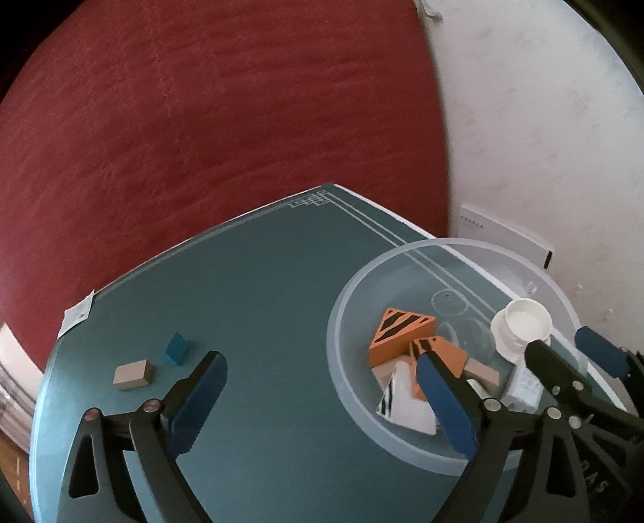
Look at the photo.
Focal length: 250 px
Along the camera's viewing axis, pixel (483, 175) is 25 inches out.
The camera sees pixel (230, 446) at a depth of 6 inches.
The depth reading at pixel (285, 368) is 8 inches.
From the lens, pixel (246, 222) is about 18 inches away.
